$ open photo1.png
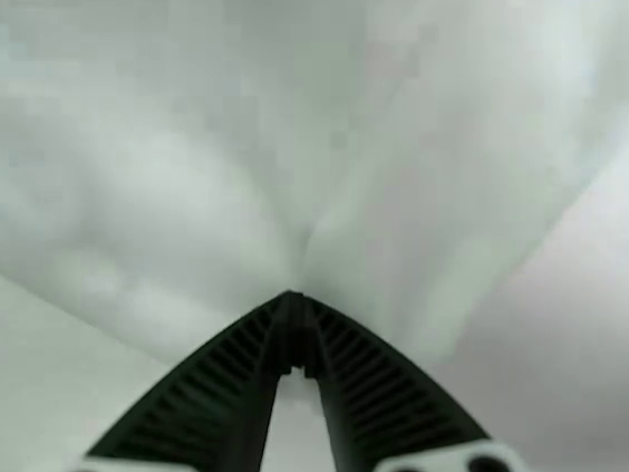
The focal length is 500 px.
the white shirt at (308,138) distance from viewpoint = 13 centimeters
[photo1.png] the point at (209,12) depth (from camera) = 12 centimeters
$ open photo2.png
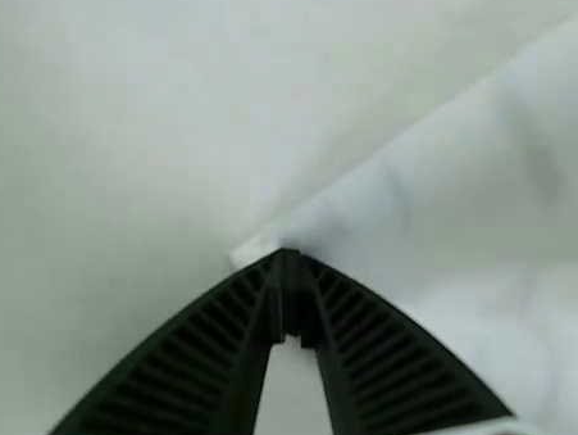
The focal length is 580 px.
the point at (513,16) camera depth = 10 centimeters
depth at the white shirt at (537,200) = 11 centimeters
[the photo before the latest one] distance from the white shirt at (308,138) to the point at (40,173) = 7 centimeters
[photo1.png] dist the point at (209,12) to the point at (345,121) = 4 centimeters
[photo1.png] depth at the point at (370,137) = 13 centimeters
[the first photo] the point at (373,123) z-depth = 13 centimeters
